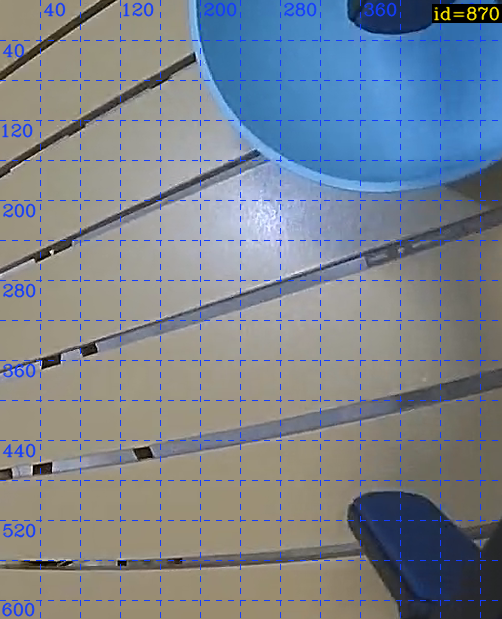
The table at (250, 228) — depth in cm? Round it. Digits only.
32
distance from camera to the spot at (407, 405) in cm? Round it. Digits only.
29
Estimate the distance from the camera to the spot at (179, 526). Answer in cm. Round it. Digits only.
35
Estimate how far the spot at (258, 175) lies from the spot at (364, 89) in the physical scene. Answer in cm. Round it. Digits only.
7
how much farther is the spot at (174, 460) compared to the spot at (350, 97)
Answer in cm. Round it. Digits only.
9
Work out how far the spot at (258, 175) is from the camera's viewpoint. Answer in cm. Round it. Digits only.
32
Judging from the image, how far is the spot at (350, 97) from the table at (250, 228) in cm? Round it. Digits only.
8
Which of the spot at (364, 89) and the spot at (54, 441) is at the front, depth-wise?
spot at (364, 89)
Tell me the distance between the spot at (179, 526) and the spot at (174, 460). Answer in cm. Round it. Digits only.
3
